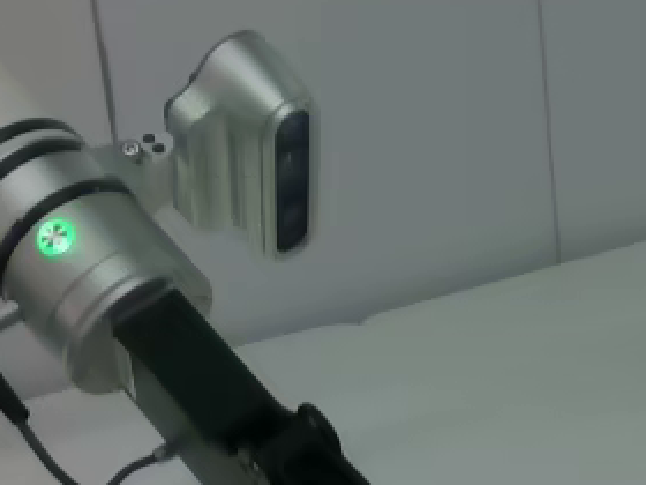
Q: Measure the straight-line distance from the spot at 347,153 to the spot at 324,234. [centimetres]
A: 6.6 cm.
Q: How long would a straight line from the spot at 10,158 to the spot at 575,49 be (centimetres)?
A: 76.2 cm.
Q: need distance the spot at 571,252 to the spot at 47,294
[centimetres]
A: 78.5 cm.
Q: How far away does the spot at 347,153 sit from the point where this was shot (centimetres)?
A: 109.2 cm.
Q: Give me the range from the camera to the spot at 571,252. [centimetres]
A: 121.2 cm.
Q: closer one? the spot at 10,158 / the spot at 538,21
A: The spot at 10,158.
